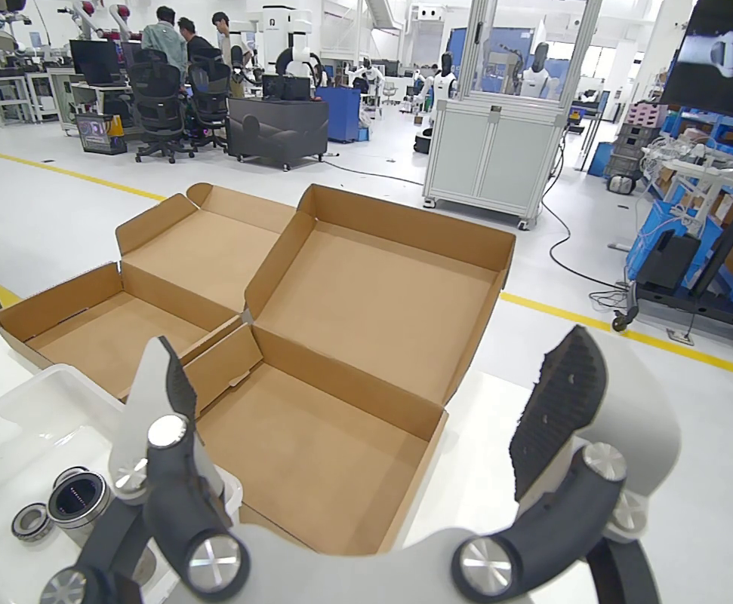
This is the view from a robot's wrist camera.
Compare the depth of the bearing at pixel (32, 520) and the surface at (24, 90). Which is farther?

the surface at (24, 90)

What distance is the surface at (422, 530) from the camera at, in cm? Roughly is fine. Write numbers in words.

thirty-eight centimetres

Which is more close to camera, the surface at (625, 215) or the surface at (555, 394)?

the surface at (555, 394)

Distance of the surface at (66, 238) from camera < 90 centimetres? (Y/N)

N

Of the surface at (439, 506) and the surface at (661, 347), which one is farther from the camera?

the surface at (661, 347)

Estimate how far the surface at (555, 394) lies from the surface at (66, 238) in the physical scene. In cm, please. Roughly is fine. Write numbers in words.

two hundred sixty-eight centimetres

